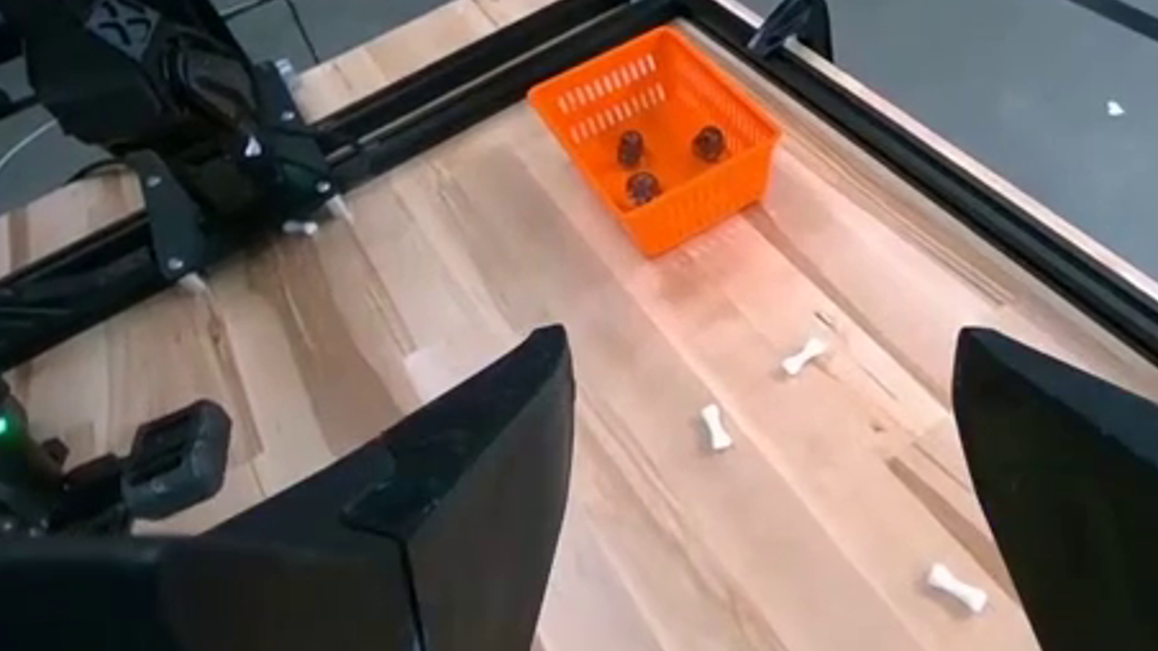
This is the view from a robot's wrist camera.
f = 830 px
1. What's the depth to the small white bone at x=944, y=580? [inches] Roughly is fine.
14in.
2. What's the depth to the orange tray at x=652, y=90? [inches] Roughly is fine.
24in.
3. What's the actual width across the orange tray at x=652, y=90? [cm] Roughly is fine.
12cm.
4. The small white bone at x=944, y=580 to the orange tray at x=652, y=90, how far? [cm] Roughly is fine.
38cm.
